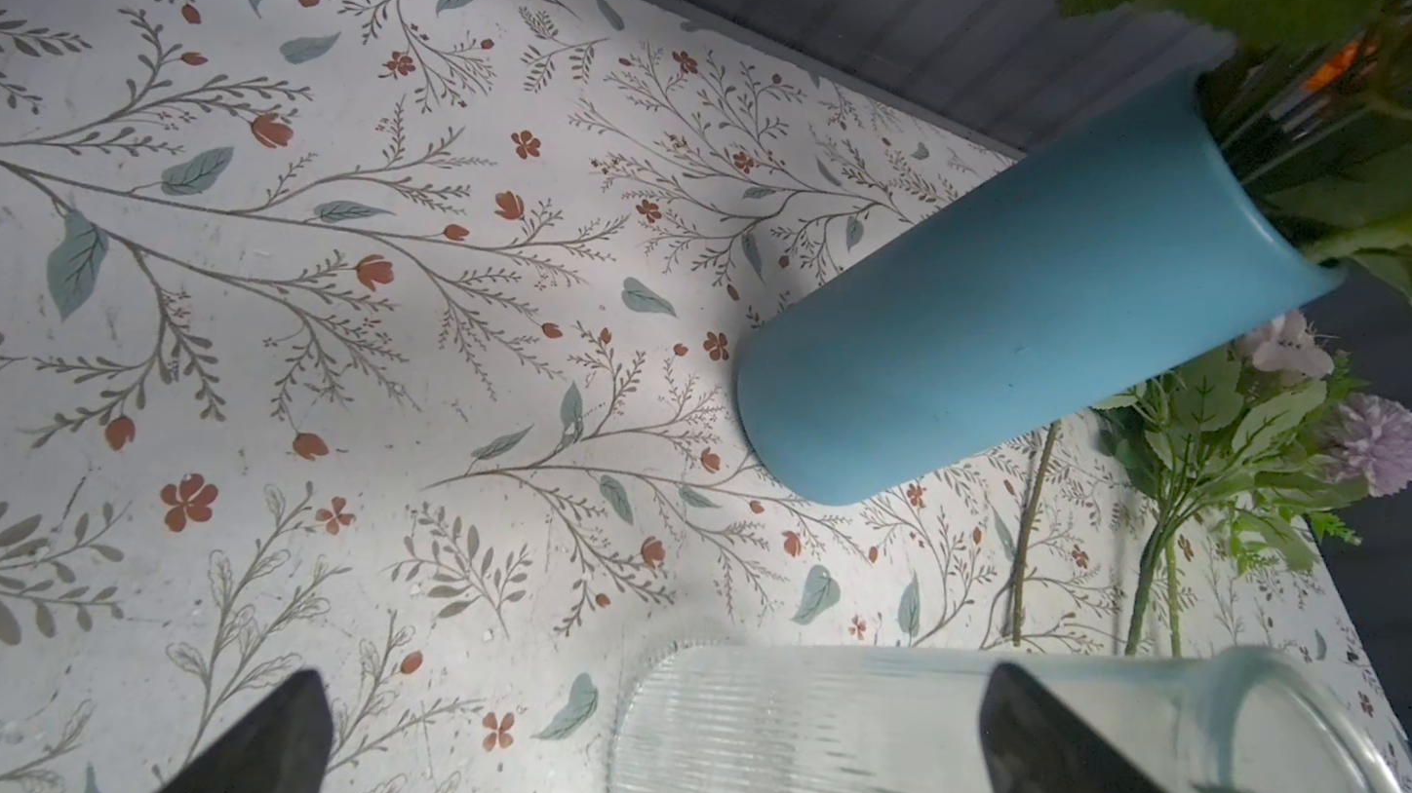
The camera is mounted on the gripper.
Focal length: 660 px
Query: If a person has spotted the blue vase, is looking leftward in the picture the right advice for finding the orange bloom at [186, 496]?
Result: yes
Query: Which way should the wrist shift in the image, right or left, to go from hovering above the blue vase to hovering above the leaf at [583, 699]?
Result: left
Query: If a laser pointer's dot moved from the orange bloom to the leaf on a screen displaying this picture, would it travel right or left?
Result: right
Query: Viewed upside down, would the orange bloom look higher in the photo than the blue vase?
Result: yes
